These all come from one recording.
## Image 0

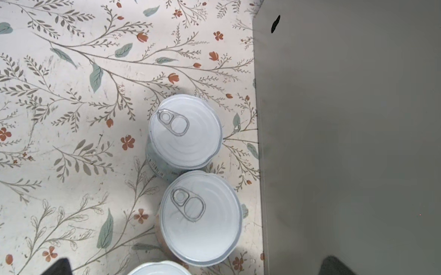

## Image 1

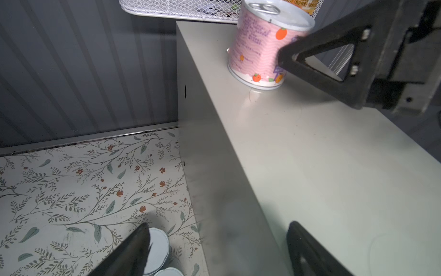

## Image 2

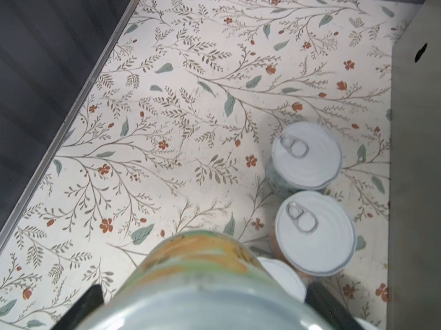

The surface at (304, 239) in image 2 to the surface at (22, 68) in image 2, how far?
16.9 in

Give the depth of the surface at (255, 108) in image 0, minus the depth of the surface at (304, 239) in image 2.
4.0 in

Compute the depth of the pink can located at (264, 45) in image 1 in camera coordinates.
6.1 in

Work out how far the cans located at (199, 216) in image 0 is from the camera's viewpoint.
8.7 in

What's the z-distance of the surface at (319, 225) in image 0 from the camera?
8.4 in

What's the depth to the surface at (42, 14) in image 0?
12.0 in

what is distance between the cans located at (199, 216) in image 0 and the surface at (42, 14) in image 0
12.5 in

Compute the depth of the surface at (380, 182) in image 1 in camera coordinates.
5.5 in

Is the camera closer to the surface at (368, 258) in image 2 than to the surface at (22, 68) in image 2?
yes

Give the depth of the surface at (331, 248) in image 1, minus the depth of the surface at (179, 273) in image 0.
-3.9 in

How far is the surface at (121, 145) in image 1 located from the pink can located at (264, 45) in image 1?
19.7 in

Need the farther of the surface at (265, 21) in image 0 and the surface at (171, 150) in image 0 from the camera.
the surface at (265, 21) in image 0

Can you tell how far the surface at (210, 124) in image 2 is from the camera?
14.9 in

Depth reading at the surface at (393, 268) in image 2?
11.1 in

